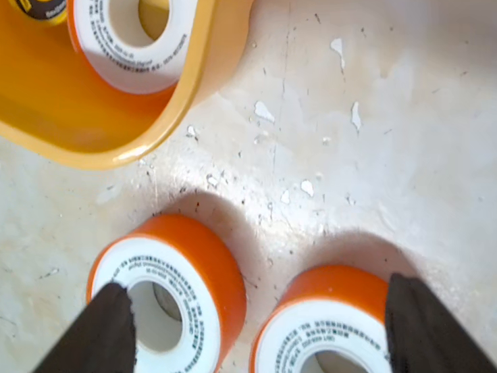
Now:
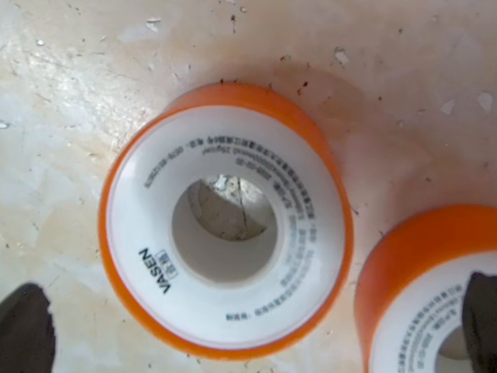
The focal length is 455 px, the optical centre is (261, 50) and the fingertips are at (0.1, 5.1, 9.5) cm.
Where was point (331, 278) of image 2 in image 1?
[217, 340]
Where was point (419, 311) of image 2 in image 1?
[277, 353]
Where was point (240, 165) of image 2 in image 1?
[148, 272]
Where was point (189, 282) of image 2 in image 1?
[145, 355]
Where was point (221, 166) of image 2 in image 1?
[141, 275]
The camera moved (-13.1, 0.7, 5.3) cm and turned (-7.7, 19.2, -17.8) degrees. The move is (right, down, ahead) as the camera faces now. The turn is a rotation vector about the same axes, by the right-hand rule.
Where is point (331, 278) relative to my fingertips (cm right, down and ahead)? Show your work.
Match in image 1: (217, 340)
Lens distortion: small
Without the rotation = (217, 340) rotated by (7.7, -19.2, 17.8) degrees = (-22, 238)
Shift in x = -22 - 331 = -353 px
Pixels from centre = -22 - 261 = -283 px
Depth = (focal length · move right - pixels from centre · move ahead) / shift = (455 · (-13.1) - (-283) · 5.3) / (-353) = (-5960.5 - (-1499.9)) / (-353) = -4460.6 / (-353) = 12.6 cm
Right of the camera ≈ 1.9 cm
Down from the camera ≈ 5.9 cm
Offset = (right, down, depth) - fingertips = (1.9, 5.9, 12.6) - (0.1, 5.1, 9.5) = (1.8, 0.8, 3.1) cm
Is that point where the fingertips would close? no
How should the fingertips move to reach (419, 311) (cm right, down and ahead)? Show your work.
Match in image 1: (277, 353)
Lens distortion: small
Without the rotation = (277, 353) rotated by (7.7, -19.2, 17.8) degrees = (41, 258)
Shift in x = 41 - 419 = -378 px
Pixels from centre = 41 - 261 = -220 px
Depth = (focal length · move right - pixels from centre · move ahead) / shift = (455 · (-13.1) - (-220) · 5.3) / (-378) = (-5960.5 - (-1166)) / (-378) = -4794.5 / (-378) = 12.7 cm
Right of the camera ≈ 4.4 cm
Down from the camera ≈ 6.8 cm
Offset = (right, down, depth) - fingertips = (4.4, 6.8, 12.7) - (0.1, 5.1, 9.5) = (4.3, 1.7, 3.2) cm
Is that point where the fingertips would close? no
